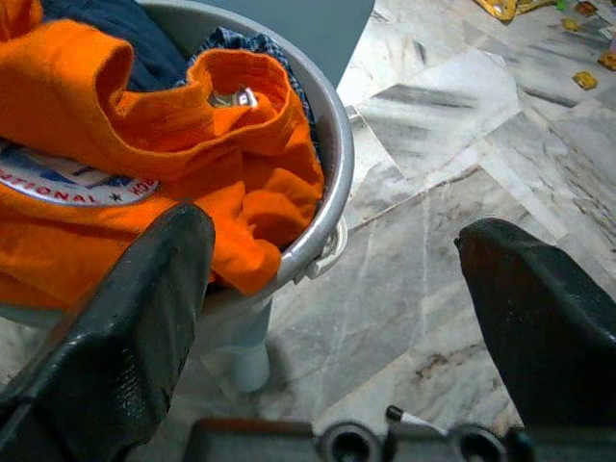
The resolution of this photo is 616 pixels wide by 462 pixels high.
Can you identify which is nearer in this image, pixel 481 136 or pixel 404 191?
pixel 404 191

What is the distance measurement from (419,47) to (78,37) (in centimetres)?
134.6

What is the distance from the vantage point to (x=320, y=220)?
0.272 m

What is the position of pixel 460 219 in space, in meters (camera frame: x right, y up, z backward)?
(0.397, 0.021, -1.005)

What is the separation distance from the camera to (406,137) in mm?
1110

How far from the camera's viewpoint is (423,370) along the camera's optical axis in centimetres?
80.5

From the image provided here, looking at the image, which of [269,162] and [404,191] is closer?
[269,162]

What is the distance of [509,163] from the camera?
3.694 feet

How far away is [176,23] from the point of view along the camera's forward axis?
368 mm

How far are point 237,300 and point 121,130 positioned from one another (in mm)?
109

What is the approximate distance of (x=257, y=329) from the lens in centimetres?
51.3

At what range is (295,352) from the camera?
2.552ft

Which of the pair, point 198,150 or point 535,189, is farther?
point 535,189

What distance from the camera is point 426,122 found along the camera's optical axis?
3.770 feet

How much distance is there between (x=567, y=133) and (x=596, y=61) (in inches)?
17.92

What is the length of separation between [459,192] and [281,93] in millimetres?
872

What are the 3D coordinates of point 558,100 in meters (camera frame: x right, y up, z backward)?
(0.843, 0.426, -1.296)
